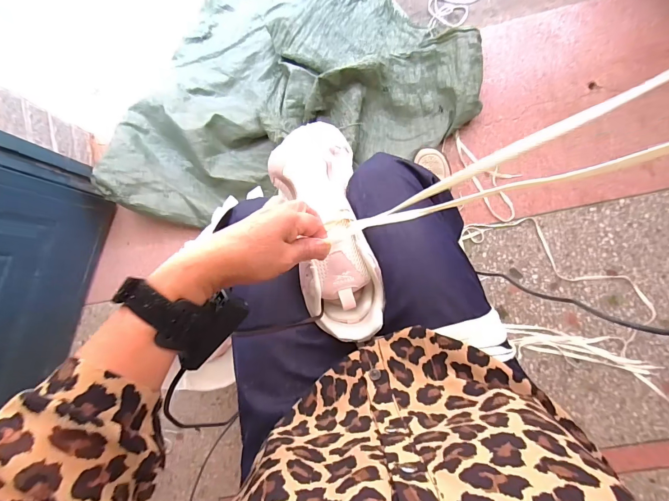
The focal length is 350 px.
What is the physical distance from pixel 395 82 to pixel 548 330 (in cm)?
70.1

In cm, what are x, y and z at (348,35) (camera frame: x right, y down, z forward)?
(3.7, -55.9, 91.3)

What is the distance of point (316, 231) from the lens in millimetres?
319

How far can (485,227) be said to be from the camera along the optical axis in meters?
0.858

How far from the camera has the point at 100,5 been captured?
1.487 metres

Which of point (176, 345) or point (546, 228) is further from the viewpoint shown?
point (546, 228)

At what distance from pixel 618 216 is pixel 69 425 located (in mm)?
1059

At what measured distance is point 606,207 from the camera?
0.839 meters

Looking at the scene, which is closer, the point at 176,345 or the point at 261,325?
the point at 176,345

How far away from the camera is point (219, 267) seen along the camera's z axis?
25.8cm

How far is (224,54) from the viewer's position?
0.981 meters

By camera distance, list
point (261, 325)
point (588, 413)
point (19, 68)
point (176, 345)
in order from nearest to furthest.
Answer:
point (176, 345) → point (261, 325) → point (588, 413) → point (19, 68)

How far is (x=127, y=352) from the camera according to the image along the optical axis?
22.9 cm

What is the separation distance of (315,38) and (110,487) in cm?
96.8

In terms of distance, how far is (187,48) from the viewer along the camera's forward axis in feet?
3.281

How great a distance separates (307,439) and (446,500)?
0.496ft

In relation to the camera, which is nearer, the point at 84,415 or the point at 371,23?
the point at 84,415

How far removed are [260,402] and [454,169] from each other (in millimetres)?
726

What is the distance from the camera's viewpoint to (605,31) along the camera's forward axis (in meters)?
0.877

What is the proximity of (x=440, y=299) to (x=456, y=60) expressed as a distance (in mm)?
700

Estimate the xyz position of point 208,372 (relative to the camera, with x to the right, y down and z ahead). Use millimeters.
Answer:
(-235, 227, 654)

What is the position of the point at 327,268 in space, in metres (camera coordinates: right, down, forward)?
(-0.008, 0.020, 0.397)

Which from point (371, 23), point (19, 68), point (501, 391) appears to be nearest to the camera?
point (501, 391)
